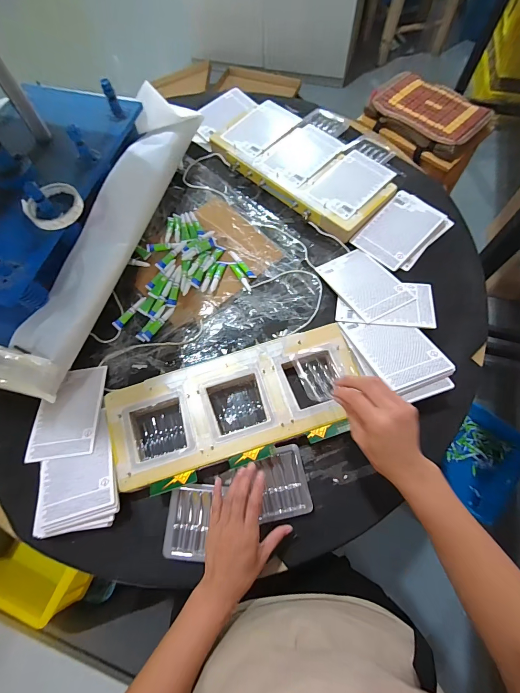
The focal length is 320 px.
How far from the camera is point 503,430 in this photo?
3.991 ft

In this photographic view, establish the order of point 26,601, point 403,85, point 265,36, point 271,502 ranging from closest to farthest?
1. point 271,502
2. point 26,601
3. point 403,85
4. point 265,36

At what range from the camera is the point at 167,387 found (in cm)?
54.6

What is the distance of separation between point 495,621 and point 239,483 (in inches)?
11.78

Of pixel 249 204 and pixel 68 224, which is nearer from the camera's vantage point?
pixel 68 224

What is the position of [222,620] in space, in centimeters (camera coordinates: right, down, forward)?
(-4.5, 33.3, 36.6)

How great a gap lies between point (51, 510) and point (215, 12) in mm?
2594

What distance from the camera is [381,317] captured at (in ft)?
1.93

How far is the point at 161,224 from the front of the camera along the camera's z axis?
73.7 cm

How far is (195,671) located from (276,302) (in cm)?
56.1

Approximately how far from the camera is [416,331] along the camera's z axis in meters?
0.56

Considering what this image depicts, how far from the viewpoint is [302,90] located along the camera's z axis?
2.16m

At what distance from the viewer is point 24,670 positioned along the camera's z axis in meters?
0.58

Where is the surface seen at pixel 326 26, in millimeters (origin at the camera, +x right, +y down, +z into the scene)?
(373, -1781, 1939)

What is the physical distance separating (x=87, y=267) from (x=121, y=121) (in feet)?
1.01

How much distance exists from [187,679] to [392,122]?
1478mm

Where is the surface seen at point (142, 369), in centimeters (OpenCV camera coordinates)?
(-22.2, 4.7, 60.1)

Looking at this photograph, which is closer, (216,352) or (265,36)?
(216,352)

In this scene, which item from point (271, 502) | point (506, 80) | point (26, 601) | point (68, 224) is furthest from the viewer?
point (506, 80)

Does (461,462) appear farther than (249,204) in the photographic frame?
Yes

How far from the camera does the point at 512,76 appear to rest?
1790 mm

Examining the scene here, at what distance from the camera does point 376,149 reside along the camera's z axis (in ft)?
2.62

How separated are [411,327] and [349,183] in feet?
1.15
